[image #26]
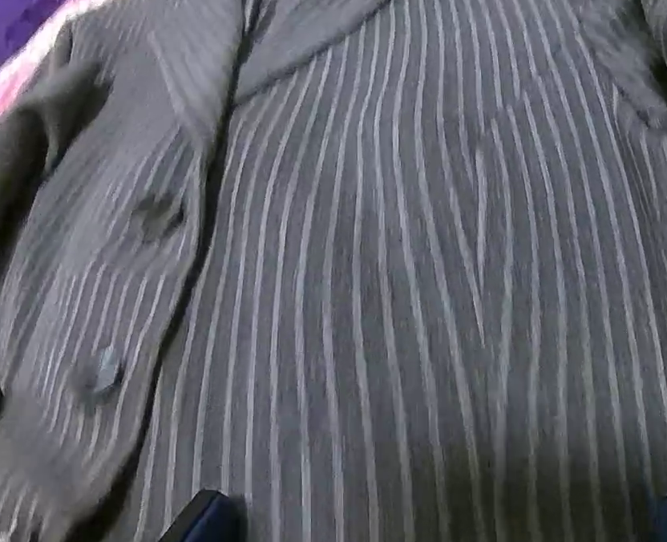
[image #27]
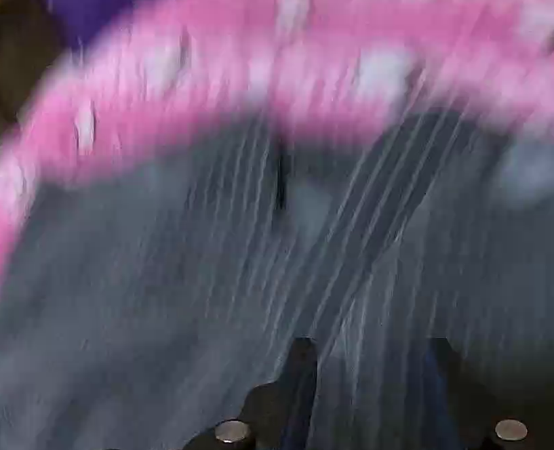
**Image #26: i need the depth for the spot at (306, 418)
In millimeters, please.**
Seen from the camera, the spot at (306, 418) lies at a depth of 118 mm.

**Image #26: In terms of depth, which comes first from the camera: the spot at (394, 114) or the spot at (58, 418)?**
Between the spot at (394, 114) and the spot at (58, 418), the one more in the foreground is the spot at (58, 418).

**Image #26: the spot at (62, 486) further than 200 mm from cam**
no

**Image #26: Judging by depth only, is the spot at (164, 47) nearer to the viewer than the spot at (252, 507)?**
no

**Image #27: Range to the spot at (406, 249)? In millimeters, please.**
The z-distance from the camera to the spot at (406, 249) is 156 mm.

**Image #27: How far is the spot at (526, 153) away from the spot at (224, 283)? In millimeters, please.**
As the crow flies, the spot at (526, 153) to the spot at (224, 283) is 147 mm.

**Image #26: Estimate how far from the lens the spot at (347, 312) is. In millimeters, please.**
Measured from the camera, the spot at (347, 312) is 134 mm away.

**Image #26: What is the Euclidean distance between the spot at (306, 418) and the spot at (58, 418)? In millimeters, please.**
A straight line from the spot at (306, 418) to the spot at (58, 418) would be 84 mm long.

